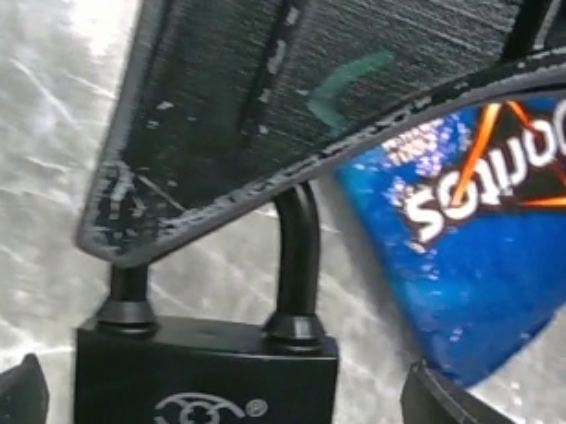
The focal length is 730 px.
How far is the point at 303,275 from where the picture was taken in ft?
0.458

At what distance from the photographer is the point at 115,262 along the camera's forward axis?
136 millimetres

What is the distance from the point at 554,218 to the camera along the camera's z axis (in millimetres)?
424

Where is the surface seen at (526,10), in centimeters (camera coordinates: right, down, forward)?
(3.9, -3.2, 12.3)

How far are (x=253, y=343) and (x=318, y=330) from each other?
0.013 m

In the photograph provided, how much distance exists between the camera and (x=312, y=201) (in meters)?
0.139

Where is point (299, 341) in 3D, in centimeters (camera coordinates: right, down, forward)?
(0.3, 2.5, 13.7)

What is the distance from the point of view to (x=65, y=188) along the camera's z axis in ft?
1.077

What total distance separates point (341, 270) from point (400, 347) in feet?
0.198

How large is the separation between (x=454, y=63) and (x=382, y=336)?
300 millimetres

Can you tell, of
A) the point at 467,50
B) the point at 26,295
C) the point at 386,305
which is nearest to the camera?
the point at 467,50

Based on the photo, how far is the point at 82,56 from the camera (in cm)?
33.7

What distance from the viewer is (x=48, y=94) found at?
0.328 m

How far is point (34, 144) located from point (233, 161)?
0.721 ft

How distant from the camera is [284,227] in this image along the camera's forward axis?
13.9 centimetres

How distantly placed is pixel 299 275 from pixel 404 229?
0.250 m

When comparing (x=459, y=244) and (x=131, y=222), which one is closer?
(x=131, y=222)

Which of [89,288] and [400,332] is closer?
[89,288]

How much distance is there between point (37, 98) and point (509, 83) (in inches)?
9.93

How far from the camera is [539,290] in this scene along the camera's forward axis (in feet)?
1.384

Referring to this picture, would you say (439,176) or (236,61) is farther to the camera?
(439,176)

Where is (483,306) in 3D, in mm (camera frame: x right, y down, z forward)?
(111, 53, 402)

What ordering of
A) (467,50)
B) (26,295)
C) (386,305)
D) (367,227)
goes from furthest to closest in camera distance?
(386,305)
(367,227)
(26,295)
(467,50)
